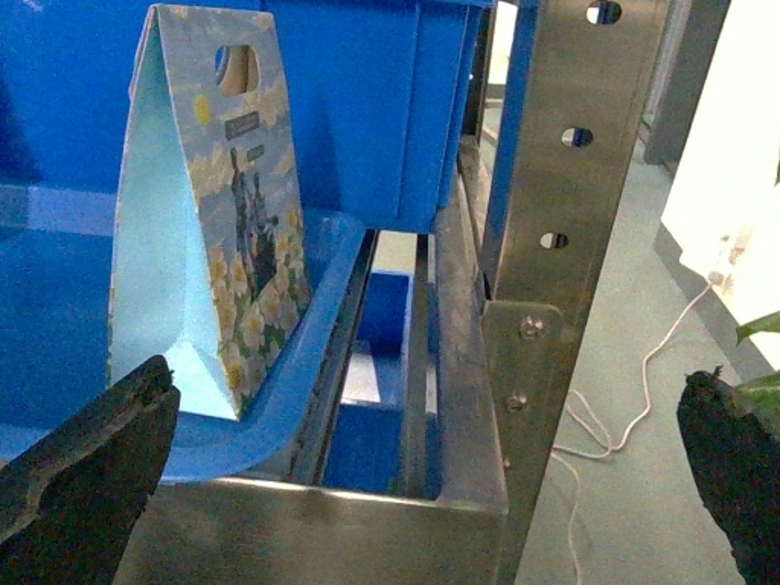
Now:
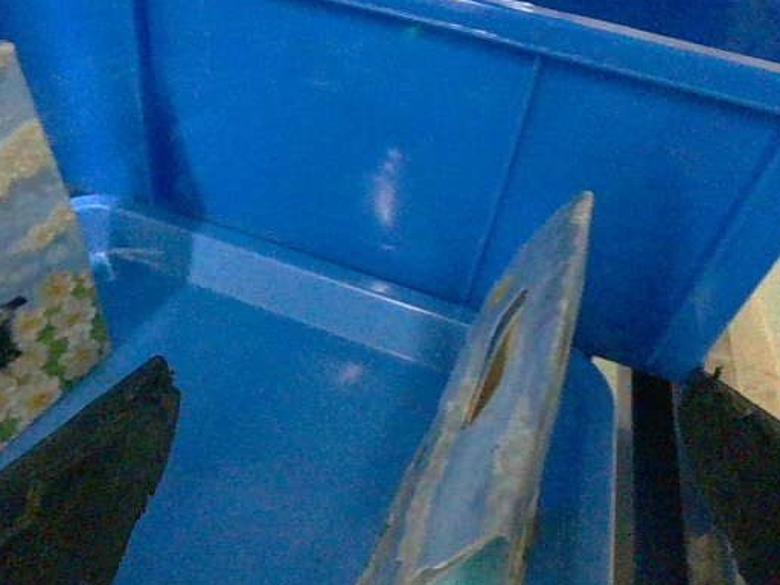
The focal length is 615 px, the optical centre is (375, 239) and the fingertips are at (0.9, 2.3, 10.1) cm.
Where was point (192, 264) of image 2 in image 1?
[28, 213]
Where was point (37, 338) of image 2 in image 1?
out of view
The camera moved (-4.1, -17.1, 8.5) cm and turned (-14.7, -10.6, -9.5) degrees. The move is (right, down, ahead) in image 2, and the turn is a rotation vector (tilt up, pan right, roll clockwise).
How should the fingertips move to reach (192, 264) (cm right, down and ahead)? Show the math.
In image 1: (28, 213)
Lens distortion: small
Without the rotation = (28, 213) rotated by (14.7, 10.6, 9.5) degrees = (173, 11)
Disparity in y = 11 − 264 = -253 px
Pixels from centre = 11 − 239 = -228 px
Depth = (focal length × move down − pixels from centre × move ahead) ÷ disparity = (615 × (-17.1) − (-228) × 8.5) ÷ (-253) = (-10516.5 − (-1938)) ÷ (-253) = -8578.5 ÷ (-253) = 33.9 cm
Right of the camera = (x − centre x) × depth ÷ focal length = (192 − 375) × 33.9 ÷ 615 = -10.1 cm
Down from the camera = (y − centre y) × depth ÷ focal length = (264 − 239) × 33.9 ÷ 615 = 1.4 cm
Offset = (right, down, depth) − fingertips = (-10.1, 1.4, 33.9) − (0.9, 2.3, 10.1) = (-11.0, -0.9, 23.8) cm
Between the fingers? no
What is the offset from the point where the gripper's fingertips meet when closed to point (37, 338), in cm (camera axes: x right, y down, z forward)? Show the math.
In image 1: out of view, so can't triangulate
Depth by eye ≈ 25.4 cm
Right of the camera ≈ -14.1 cm
Down from the camera ≈ 4.2 cm
Offset = (right, down, depth) − fingertips = (-14.1, 4.2, 25.4) − (0.9, 2.3, 10.1) = (-15.0, 1.9, 15.3) cm
Between the fingers? no
